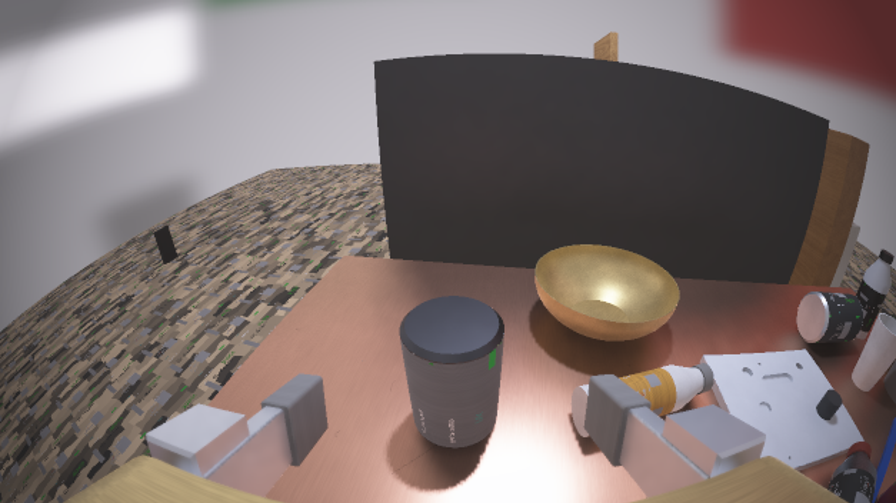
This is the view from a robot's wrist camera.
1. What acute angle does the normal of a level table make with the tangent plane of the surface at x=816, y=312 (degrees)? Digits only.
0
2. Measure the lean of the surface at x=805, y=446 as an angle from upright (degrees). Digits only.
90
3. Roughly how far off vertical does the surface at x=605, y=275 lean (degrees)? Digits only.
45
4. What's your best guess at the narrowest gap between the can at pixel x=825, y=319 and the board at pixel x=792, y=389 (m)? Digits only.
0.028
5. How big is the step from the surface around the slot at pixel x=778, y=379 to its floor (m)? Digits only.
0.005
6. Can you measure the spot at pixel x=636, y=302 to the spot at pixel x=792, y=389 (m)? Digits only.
0.242
